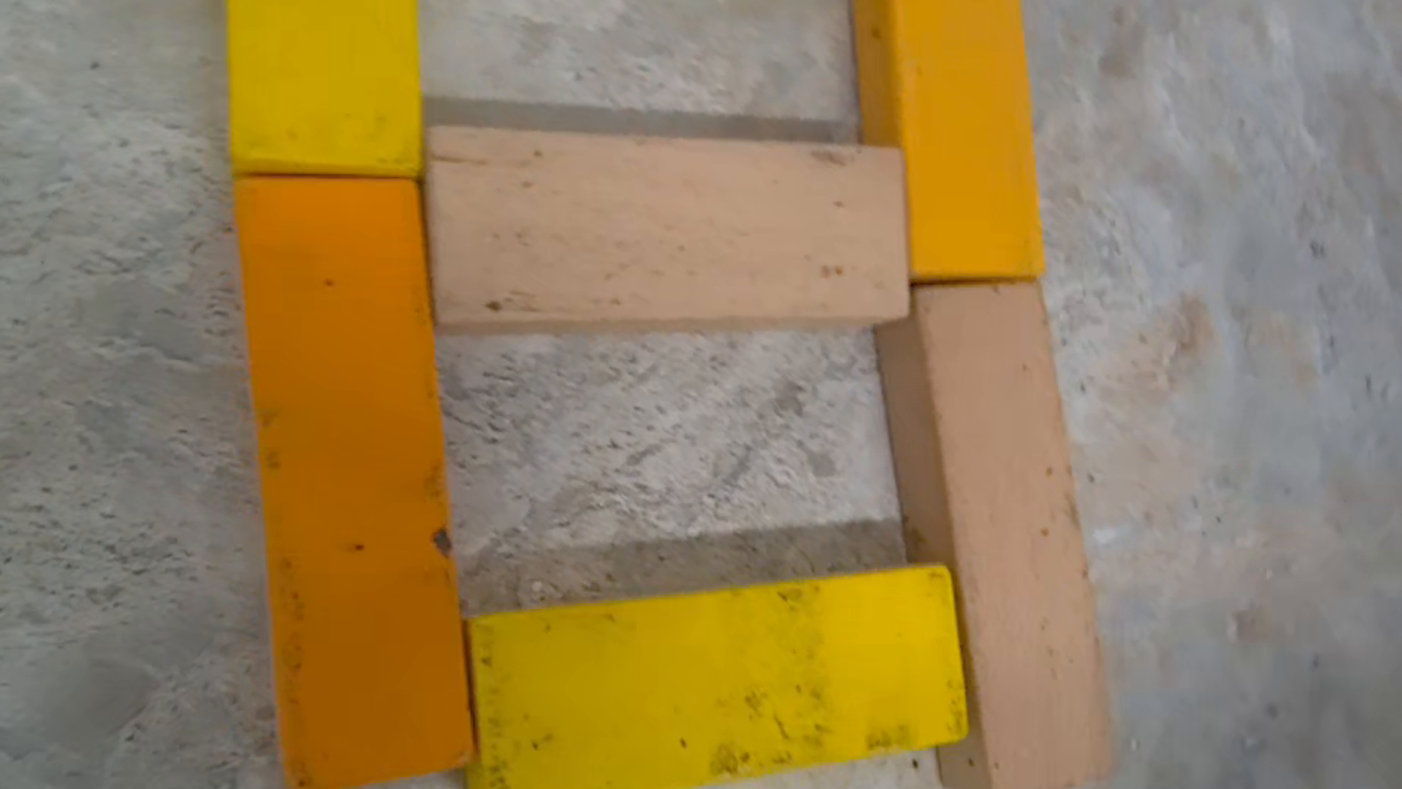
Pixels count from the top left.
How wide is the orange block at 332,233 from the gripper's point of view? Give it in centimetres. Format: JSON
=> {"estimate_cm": 2.7}
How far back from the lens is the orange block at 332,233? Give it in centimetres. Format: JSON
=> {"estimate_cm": 15.3}
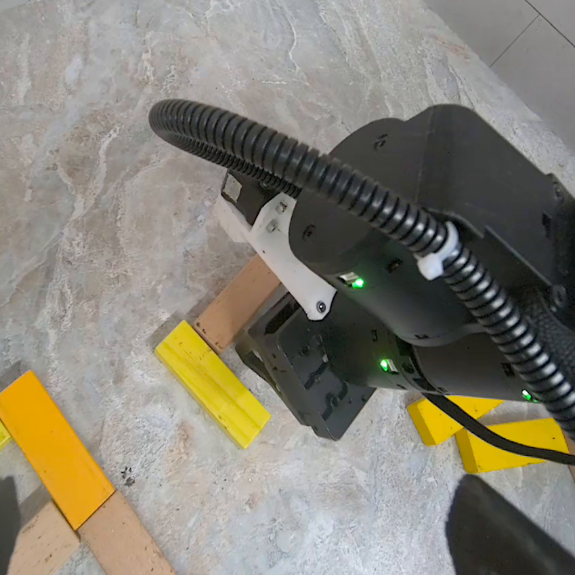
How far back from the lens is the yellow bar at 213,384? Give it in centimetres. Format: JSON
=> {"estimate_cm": 31.8}
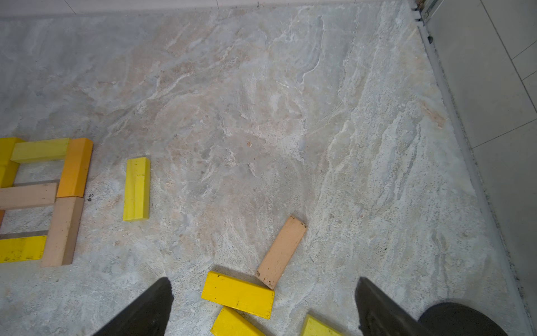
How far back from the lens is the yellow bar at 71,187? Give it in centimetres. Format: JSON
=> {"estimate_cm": 28.8}
